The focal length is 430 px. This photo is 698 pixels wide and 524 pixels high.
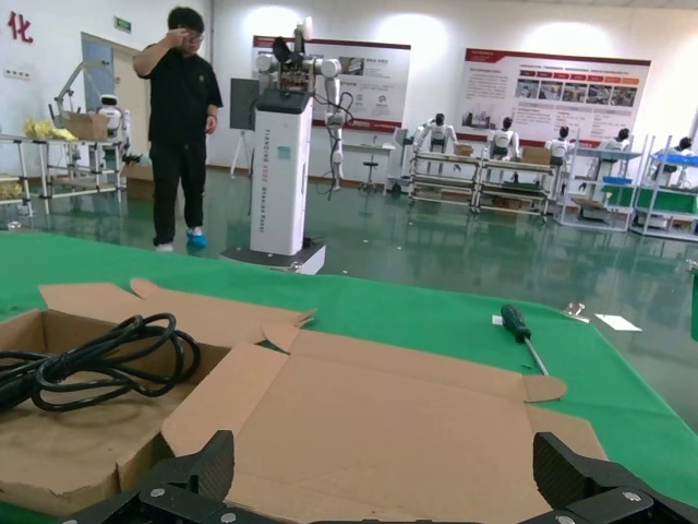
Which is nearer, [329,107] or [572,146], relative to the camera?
[329,107]

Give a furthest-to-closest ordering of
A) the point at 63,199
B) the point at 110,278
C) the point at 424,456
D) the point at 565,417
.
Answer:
the point at 63,199
the point at 110,278
the point at 565,417
the point at 424,456

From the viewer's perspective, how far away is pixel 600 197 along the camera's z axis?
6.026 metres

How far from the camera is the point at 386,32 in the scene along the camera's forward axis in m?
6.345

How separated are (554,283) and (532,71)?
4020mm

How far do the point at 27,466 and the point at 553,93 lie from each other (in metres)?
7.202

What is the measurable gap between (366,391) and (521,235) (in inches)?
204.65

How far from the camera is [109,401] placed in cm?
41.2

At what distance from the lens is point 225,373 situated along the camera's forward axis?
365 millimetres

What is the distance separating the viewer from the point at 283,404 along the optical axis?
0.356 m

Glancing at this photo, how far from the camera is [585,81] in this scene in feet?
20.011

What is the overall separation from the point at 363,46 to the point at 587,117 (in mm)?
3471

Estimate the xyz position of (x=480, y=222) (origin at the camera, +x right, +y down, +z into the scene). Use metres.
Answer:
(1.683, -0.554, 5.574)

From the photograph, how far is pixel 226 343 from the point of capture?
0.451 meters

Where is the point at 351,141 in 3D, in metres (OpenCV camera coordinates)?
(0.006, -1.962, 6.811)

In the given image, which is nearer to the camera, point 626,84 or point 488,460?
point 488,460

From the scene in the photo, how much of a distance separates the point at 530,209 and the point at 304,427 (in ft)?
21.741

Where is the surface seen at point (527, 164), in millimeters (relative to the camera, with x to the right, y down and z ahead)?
(2540, -1448, 6144)

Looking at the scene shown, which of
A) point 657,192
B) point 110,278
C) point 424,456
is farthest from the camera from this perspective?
point 657,192

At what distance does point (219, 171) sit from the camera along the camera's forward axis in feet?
24.106

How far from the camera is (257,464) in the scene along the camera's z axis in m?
0.295

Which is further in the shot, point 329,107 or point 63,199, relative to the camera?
point 63,199

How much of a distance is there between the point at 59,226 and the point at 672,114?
7761 mm
